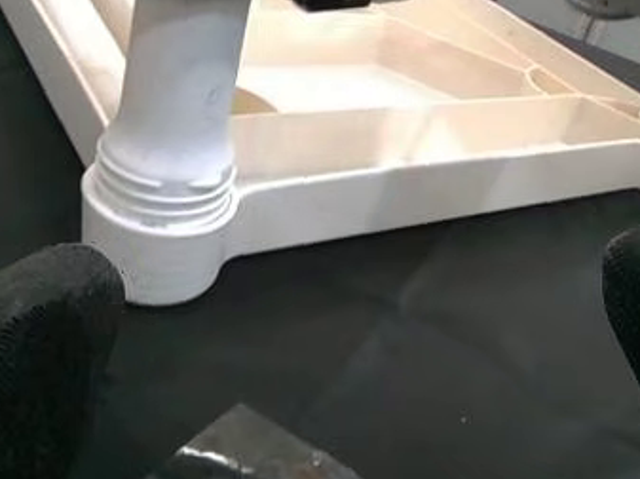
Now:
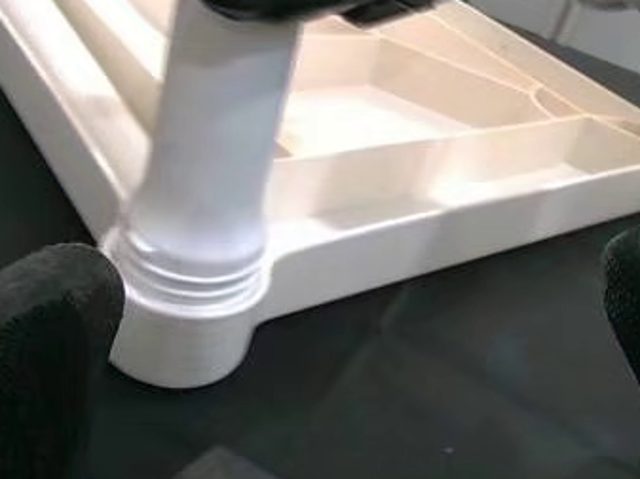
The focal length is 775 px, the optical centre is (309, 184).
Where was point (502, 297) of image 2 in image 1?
[516, 280]
